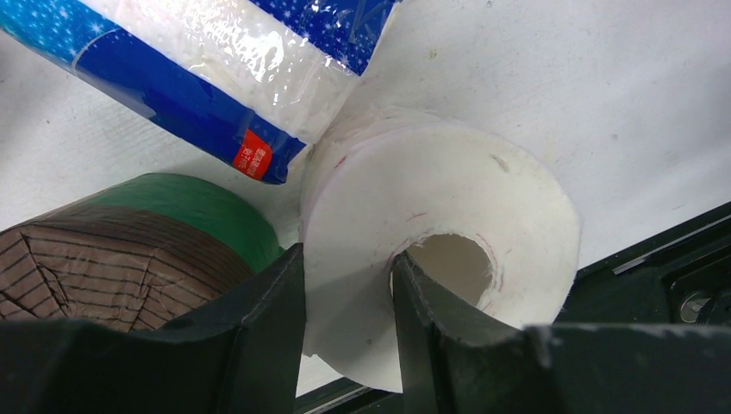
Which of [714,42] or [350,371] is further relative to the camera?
[714,42]

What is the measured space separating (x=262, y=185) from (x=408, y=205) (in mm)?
131

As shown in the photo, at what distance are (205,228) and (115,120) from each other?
0.333ft

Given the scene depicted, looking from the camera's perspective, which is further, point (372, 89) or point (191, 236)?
point (372, 89)

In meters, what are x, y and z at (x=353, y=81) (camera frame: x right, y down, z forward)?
(-0.003, -0.043, 0.124)

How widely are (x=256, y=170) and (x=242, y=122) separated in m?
0.023

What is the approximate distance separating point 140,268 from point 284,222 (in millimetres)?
122

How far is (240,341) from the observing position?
67 mm

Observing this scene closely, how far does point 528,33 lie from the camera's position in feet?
0.746

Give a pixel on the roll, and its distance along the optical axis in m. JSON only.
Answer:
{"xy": [465, 199], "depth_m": 0.130}

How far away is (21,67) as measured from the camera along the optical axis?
0.192 metres

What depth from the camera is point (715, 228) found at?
302 millimetres

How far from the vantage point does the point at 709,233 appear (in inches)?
11.91

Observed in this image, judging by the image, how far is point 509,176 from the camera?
0.129 m

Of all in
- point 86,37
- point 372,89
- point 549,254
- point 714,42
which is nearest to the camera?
point 86,37

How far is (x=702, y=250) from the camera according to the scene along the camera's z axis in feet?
1.000

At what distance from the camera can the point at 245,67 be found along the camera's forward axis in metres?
0.117

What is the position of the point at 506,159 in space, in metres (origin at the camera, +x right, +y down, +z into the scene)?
(0.049, -0.018, 0.127)
